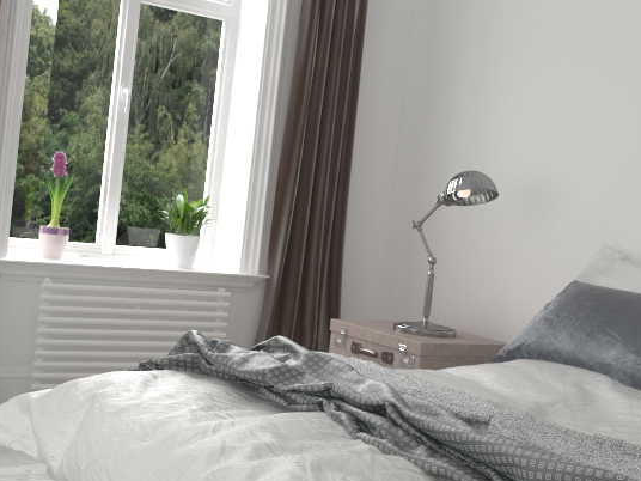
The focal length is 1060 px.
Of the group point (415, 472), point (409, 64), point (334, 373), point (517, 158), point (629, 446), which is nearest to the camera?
point (415, 472)

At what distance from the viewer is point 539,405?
3.10 meters

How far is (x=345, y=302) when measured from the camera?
5.47 meters

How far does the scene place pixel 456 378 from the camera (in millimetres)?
3327

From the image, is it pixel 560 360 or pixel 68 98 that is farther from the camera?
pixel 68 98

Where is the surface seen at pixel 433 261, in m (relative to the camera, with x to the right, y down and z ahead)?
(0.48, 0.09, 4.47)

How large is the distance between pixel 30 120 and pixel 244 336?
4.63 ft

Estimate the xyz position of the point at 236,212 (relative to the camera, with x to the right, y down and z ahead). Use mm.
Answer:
(-411, -138, 5228)

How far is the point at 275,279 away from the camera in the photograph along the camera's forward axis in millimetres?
5101

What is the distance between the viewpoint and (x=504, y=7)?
4933 mm

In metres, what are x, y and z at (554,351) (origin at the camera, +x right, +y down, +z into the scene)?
(0.80, 0.38, 3.57)

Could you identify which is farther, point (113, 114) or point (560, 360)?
point (113, 114)

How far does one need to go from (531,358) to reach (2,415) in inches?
68.8

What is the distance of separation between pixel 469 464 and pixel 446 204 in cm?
229

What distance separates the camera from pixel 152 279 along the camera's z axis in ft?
15.9

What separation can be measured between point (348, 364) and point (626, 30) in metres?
2.16

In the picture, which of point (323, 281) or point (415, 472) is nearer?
point (415, 472)

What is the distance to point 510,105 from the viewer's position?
4.85 meters

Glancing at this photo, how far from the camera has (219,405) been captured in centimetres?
271

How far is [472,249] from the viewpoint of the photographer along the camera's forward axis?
16.4 feet

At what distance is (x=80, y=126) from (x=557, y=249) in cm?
226

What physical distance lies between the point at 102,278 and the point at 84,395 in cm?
191

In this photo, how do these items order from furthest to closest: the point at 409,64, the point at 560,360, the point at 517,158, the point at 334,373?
the point at 409,64
the point at 517,158
the point at 560,360
the point at 334,373
